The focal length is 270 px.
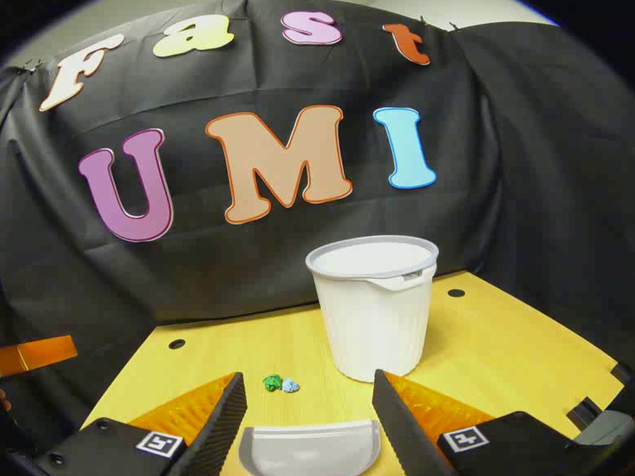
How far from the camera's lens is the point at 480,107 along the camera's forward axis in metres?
0.712

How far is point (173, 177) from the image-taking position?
22.43 inches

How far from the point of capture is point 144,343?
2.082 feet

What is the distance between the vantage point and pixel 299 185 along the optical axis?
658 millimetres

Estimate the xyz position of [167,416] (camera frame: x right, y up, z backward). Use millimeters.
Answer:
(-64, -84, -72)

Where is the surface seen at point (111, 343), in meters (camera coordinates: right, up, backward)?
(-0.661, -0.359, -0.576)

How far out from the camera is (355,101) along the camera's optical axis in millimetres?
626

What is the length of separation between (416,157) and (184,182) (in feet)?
2.106

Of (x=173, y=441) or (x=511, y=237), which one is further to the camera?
(x=511, y=237)

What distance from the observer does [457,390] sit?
335mm

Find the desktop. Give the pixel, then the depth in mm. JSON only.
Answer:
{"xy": [502, 348], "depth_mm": 412}

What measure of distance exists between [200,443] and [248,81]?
74.3 cm

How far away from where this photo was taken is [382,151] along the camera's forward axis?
68.1 cm

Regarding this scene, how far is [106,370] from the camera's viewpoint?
1.725ft

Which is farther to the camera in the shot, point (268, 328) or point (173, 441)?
point (268, 328)

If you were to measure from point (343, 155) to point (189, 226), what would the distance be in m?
0.453

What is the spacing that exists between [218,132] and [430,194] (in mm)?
627

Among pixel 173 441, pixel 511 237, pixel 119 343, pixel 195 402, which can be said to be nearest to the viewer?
pixel 173 441
